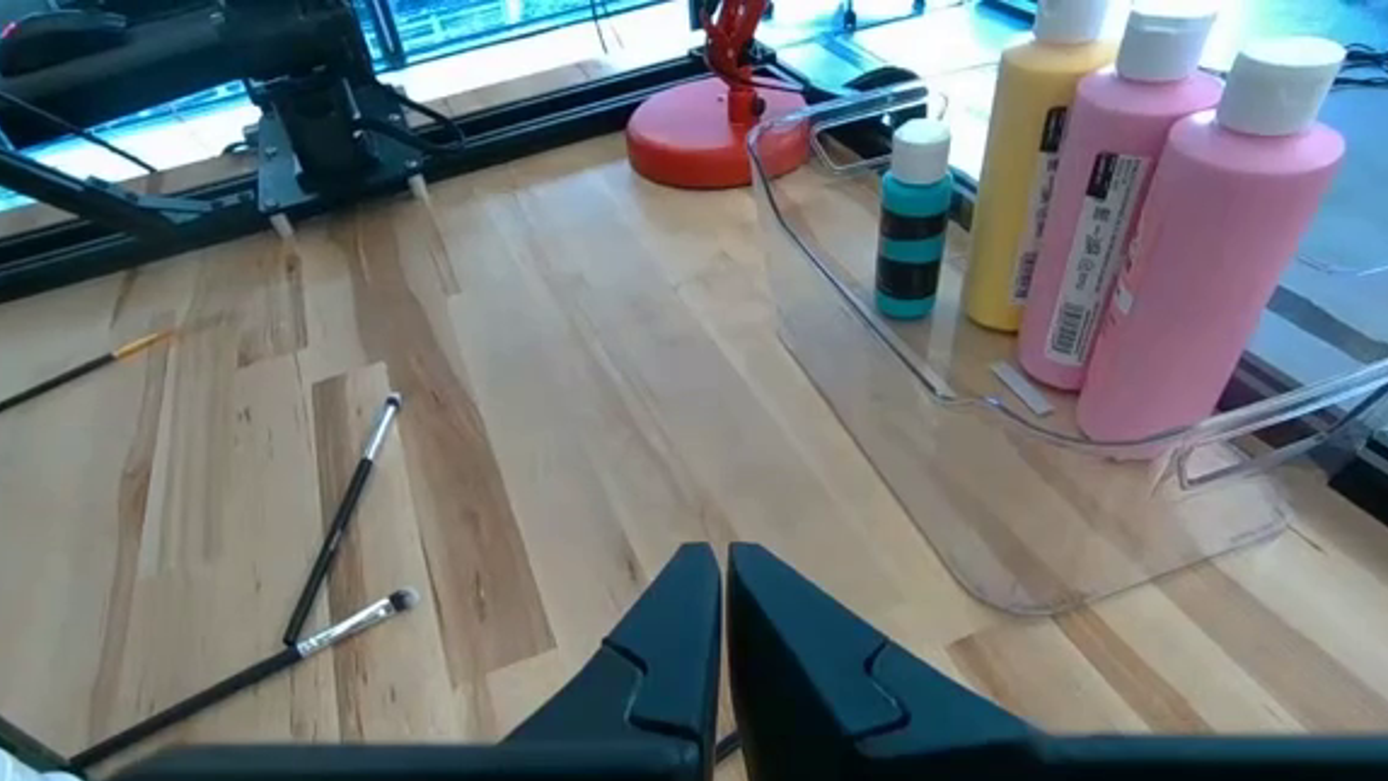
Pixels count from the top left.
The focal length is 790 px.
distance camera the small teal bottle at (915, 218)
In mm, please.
388mm
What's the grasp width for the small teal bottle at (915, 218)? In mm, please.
32mm
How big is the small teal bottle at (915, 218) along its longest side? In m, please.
0.10m
